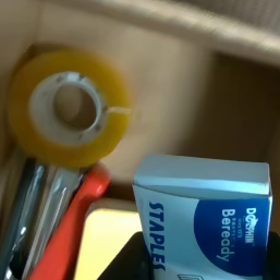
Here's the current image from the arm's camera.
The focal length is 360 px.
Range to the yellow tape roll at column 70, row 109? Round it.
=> 0.18 meters.
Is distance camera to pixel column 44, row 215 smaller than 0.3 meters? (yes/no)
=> Yes
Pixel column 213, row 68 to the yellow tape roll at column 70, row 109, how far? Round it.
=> 0.07 meters or so.
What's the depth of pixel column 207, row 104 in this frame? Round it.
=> About 0.18 meters.
